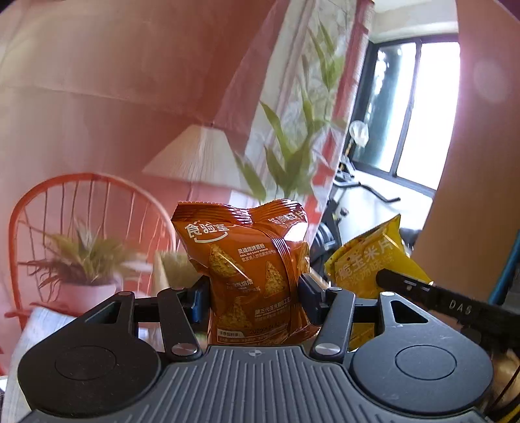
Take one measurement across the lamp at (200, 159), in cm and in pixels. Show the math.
Physical span ≈ 12.3 cm
Edges: (196, 183), (207, 127)
Span in the image = √((207 - 196)² + (183 - 127)²) = 57 px
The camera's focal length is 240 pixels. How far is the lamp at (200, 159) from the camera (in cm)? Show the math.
Distance from the camera = focal length · physical span / span in the image = 240 · 12.3 / 57 = 51.8 cm
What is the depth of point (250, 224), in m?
0.137
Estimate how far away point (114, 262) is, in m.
0.462
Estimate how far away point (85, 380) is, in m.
0.038
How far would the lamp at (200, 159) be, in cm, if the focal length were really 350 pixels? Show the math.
Distance from the camera = focal length · physical span / span in the image = 350 · 12.3 / 57 = 75.5 cm
